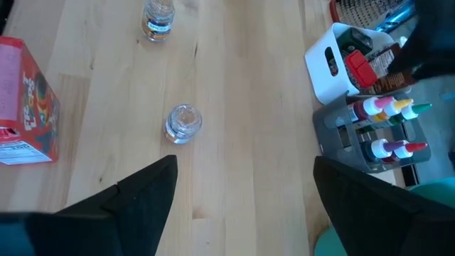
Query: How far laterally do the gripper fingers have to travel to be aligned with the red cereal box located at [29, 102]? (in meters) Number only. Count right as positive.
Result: -0.164
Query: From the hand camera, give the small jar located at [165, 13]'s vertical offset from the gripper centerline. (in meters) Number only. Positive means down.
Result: -0.090
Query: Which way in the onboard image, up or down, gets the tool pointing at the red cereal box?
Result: up
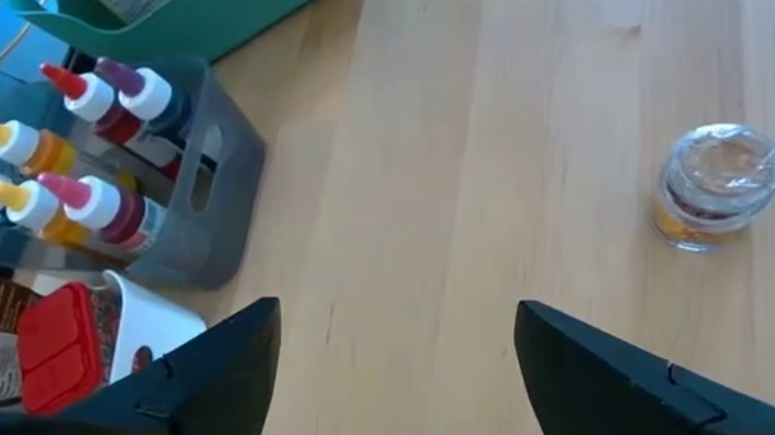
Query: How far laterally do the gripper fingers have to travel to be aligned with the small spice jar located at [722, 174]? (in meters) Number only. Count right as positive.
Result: +0.138
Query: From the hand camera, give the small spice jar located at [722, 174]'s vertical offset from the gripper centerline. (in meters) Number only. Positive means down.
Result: -0.012
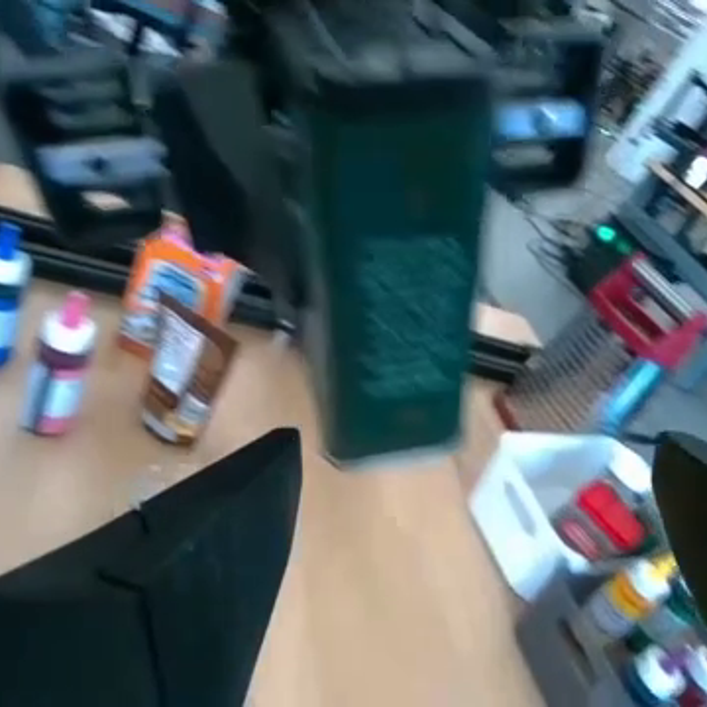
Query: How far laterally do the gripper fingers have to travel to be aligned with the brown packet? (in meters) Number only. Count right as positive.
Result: -0.182
